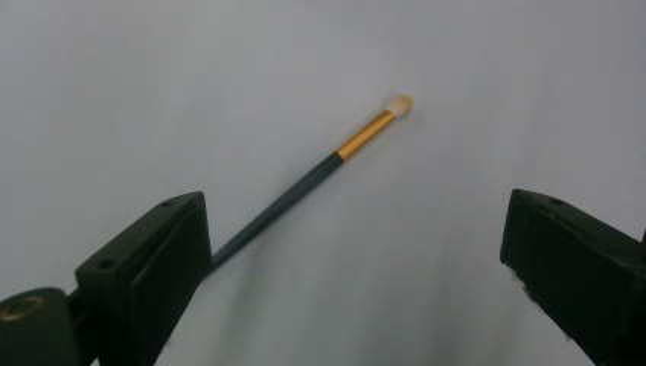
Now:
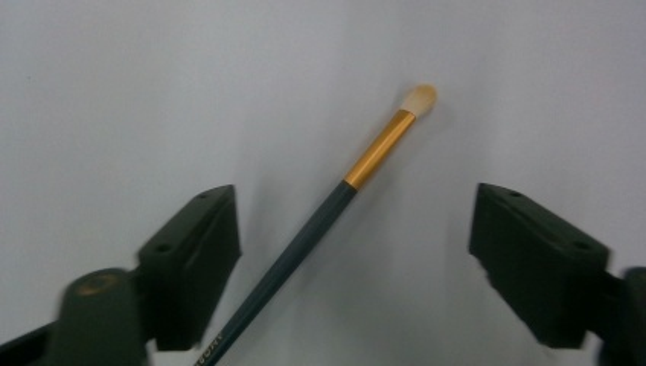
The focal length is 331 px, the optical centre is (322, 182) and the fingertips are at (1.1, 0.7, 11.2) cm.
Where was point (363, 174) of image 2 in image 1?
[350, 149]
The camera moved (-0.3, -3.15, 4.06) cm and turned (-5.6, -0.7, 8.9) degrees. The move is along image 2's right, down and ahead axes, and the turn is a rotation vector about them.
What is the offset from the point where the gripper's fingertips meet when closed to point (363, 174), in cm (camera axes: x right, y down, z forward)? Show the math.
Match in image 1: (350, 149)
Lens distortion: small
With the camera's turn undone = (350, 149) rotated by (5.6, 0.7, -8.9) degrees = (346, 112)
Shift in y = 112 - 174 = -62 px
Pixels from centre = 112 - 182 = -70 px
Depth = (focal length · move down - pixels from centre · move ahead) / shift = (331 · (-3.15) - (-70) · 4.06) / (-62) = (-1042.65 - (-284.2)) / (-62) = -758.45 / (-62) = 12.2 cm
Right of the camera = (x - centre x) · depth / focal length = (363 - 322) · 12.2 / 331 = 1.5 cm
Down from the camera = (y - centre y) · depth / focal length = (174 - 182) · 12.2 / 331 = -0.3 cm
Offset = (right, down, depth) - fingertips = (1.5, -0.3, 12.2) - (1.1, 0.7, 11.2) = (0.4, -1.0, 1.0) cm
If I closed now, would that point be between the fingertips? maybe
